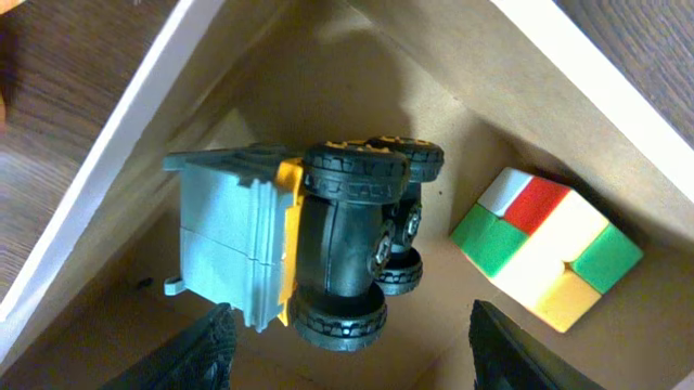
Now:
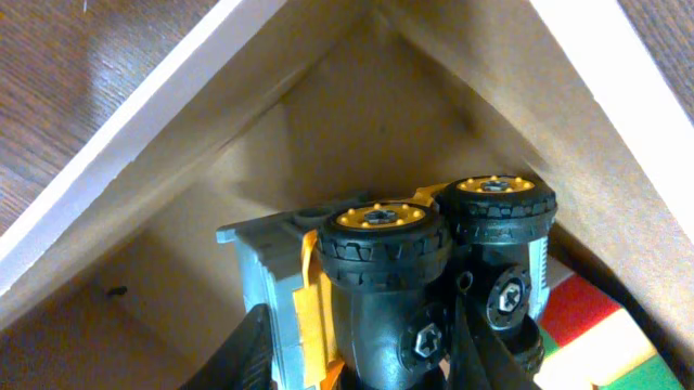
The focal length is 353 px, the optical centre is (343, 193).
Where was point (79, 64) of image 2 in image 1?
[133, 54]
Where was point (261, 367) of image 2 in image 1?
on the gripper
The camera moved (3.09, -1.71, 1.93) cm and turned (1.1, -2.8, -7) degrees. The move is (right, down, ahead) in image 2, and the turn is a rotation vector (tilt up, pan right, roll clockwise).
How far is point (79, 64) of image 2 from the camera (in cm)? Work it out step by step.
Same point in image 1: (133, 54)
Lens distortion: small
Without the rotation = (133, 54) rotated by (-1.1, 2.8, 7) degrees = (174, 43)
Shift in x = 174 − 79 = 95 px
Pixels from centre = 174 − 343 = -169 px
Depth = (focal length × move right − pixels from centre × move ahead) ÷ shift = (353 × 3.09 − (-169) × 1.93) ÷ 95 = (1090.77 − (-326.17)) ÷ 95 = 1416.94 ÷ 95 = 14.9 cm
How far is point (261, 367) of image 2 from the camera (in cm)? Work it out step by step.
Same point in image 1: it moves with the camera, so can't triangulate
Depth ≈ 8.1 cm
